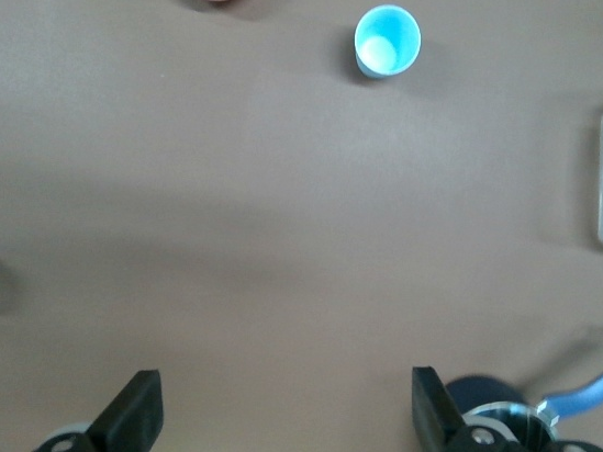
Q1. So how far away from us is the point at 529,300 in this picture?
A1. Maybe 60.8 cm.

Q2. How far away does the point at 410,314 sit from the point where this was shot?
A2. The depth is 61.8 cm.

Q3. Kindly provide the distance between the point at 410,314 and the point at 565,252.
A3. Just about 23.9 cm.

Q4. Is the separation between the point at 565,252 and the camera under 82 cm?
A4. Yes.

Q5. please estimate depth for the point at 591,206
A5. 58.3 cm, roughly.

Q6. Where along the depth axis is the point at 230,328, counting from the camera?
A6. Approximately 63.2 cm.

